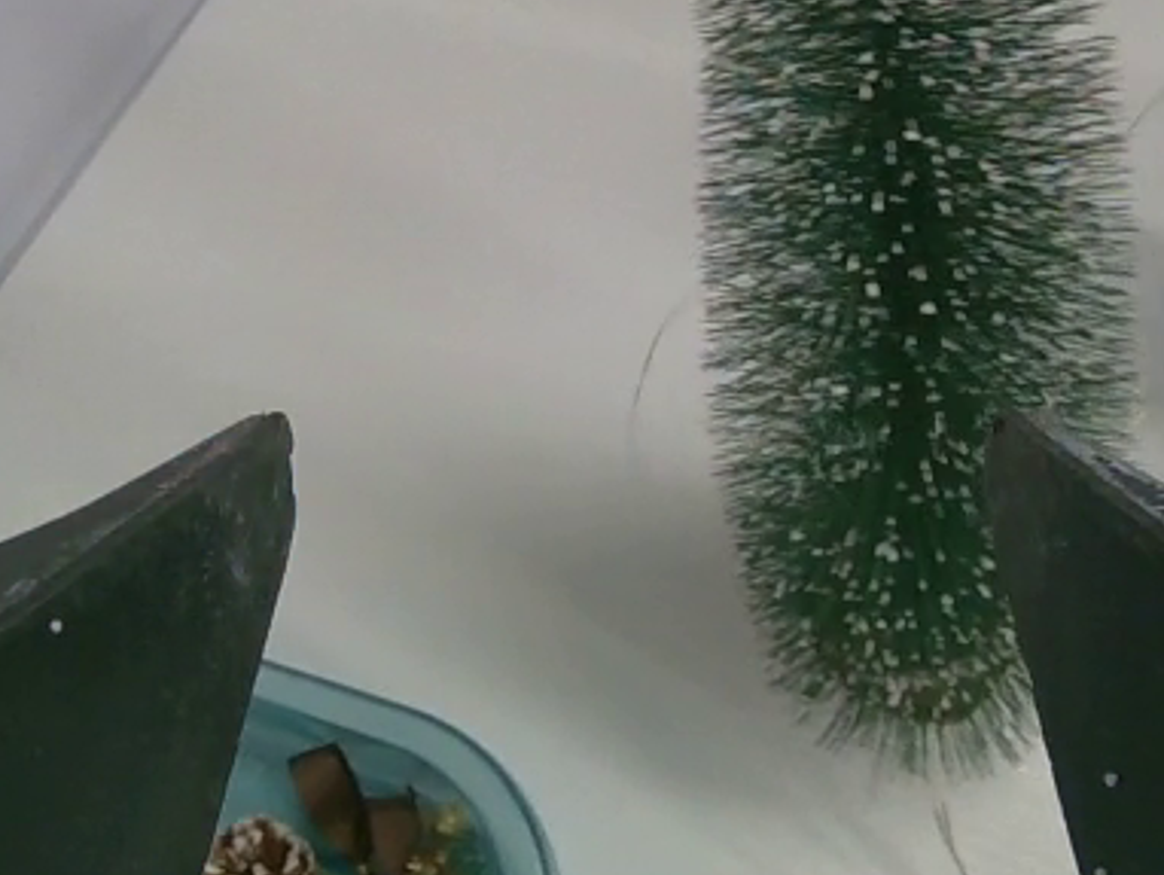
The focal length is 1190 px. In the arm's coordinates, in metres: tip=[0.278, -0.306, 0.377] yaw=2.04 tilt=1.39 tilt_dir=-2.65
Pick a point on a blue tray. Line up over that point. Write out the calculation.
Blue tray: at (400, 745)
Where the gripper would land: (809, 788)
Offset right in the picture ≈ -0.138 m
Offset up in the picture ≈ 0.008 m
Picture right, in the arm's axes = (cos(yaw), sin(yaw)) = (cos(2.04), sin(2.04)) = (-0.452, 0.892)
Picture up, in the arm's axes = (-sin(yaw), cos(yaw)) = (-0.892, -0.452)
Move = offset right × picture right + offset up × picture up = -0.138 × (-0.452, 0.892) + 0.008 × (-0.892, -0.452) = (0.055, -0.127) m
New position = tip + move = (0.278, -0.306) + (0.055, -0.127) = (0.333, -0.433) m
Length of the move = √(0.055² + (-0.127)²) = 0.138 m
Lined up before the move (within 0.02 m)? 0.138 ≥ 0.02, so no
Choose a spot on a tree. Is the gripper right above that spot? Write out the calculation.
Tree: at (915, 150)
Where the gripper would land: (809, 788)
Offset right in the picture ≈ 0.047 m
Offset up in the picture ≈ 0.096 m
Picture right, in the arm's axes = (cos(yaw), sin(yaw)) = (cos(2.04), sin(2.04)) = (-0.452, 0.892)
Picture up, in the arm's axes = (-sin(yaw), cos(yaw)) = (-0.892, -0.452)
Move = offset right × picture right + offset up × picture up = 0.047 × (-0.452, 0.892) + 0.096 × (-0.892, -0.452) = (-0.107, -0.001) m
New position = tip + move = (0.278, -0.306) + (-0.107, -0.001) = (0.171, -0.307) m
Length of the move = √((-0.107)² + (-0.001)²) = 0.107 m
Lined up (within 0.02 m)? 0.107 ≥ 0.02, so no
